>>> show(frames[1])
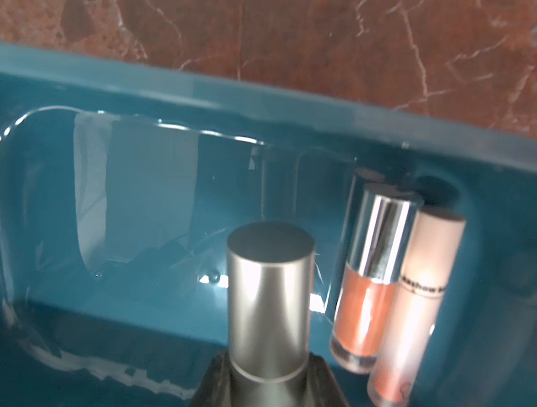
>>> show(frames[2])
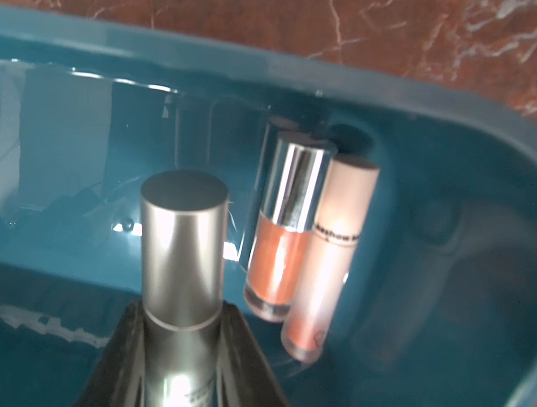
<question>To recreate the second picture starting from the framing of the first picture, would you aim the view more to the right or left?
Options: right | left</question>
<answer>right</answer>
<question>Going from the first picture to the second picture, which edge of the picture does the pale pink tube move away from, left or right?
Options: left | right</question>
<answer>right</answer>
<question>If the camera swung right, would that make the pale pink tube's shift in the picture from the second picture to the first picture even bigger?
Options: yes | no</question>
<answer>no</answer>
